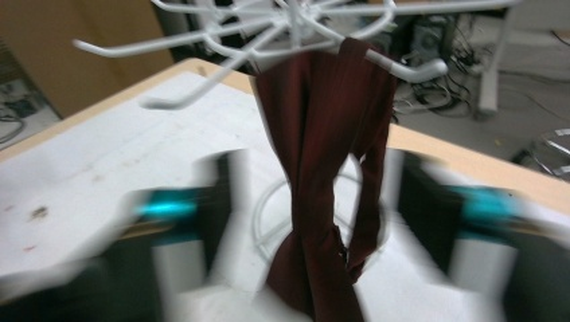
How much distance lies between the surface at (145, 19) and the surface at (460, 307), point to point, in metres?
~2.175 m
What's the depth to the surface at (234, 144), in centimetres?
~41.5 cm
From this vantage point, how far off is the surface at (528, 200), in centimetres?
~29.3 cm
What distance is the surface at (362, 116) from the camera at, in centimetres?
~9.7 cm
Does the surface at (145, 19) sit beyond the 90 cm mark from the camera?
Yes
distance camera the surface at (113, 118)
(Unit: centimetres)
~51.7 cm
